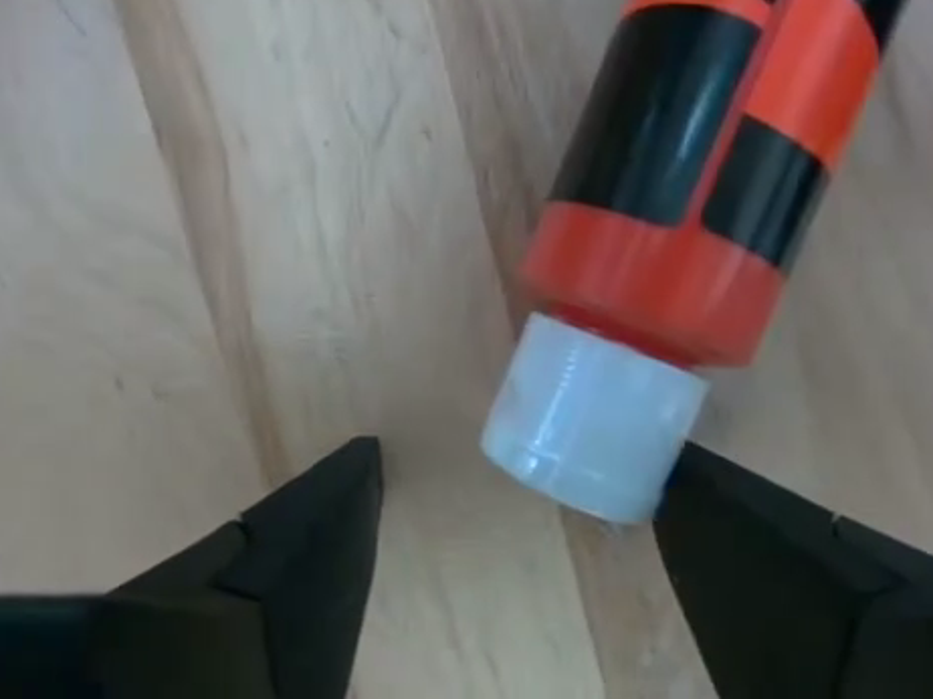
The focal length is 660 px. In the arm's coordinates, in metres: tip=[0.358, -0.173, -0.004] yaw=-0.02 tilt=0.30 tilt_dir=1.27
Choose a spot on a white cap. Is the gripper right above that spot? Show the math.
White cap: at (596, 407)
Where the gripper would land: (508, 455)
Error right in the picture ≈ 0.006 m
Error up in the picture ≈ 0.012 m
Picture right, in the arm's axes = (cos(yaw), sin(yaw)) = (cos(-0.02), sin(-0.02)) = (1.000, -0.020)
Picture up, in the arm's axes = (-sin(yaw), cos(yaw)) = (0.020, 1.000)
Move = error right × picture right + error up × picture up = 0.006 × (1.000, -0.020) + 0.012 × (0.020, 1.000) = (0.006, 0.012) m
Target = tip + move = (0.358, -0.173) + (0.006, 0.012) = (0.364, -0.161) m
Length of the move = √(0.006² + 0.012²) = 0.013 m
Lined up (within 0.02 m)? 0.013 < 0.02, so yes
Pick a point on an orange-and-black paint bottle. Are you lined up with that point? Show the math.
Orange-and-black paint bottle: at (750, 49)
Where the gripper would land: (508, 455)
Error right in the picture ≈ 0.021 m
Error up in the picture ≈ 0.053 m
Picture right, in the arm's axes = (cos(yaw), sin(yaw)) = (cos(-0.02), sin(-0.02)) = (1.000, -0.020)
Picture up, in the arm's axes = (-sin(yaw), cos(yaw)) = (0.020, 1.000)
Move = error right × picture right + error up × picture up = 0.021 × (1.000, -0.020) + 0.053 × (0.020, 1.000) = (0.022, 0.053) m
Target = tip + move = (0.358, -0.173) + (0.022, 0.053) = (0.380, -0.120) m
Length of the move = √(0.022² + 0.053²) = 0.057 m
Lined up (within 0.02 m)? 0.057 ≥ 0.02, so no
